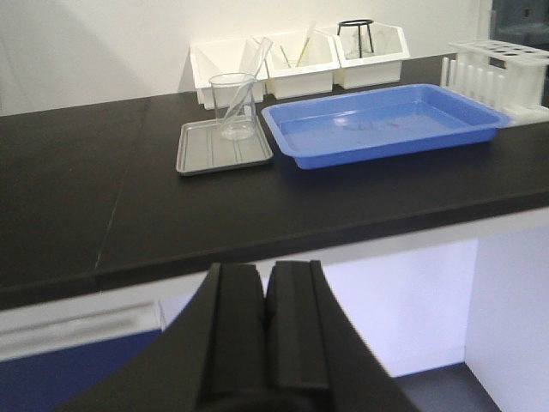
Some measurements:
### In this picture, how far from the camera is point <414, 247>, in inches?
19.1 inches

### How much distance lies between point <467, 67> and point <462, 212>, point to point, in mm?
380 millimetres

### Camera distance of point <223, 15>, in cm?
104.4 centimetres

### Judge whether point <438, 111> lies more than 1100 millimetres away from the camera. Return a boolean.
False

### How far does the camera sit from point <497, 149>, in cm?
58.3 centimetres

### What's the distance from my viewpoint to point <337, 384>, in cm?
7.3 centimetres

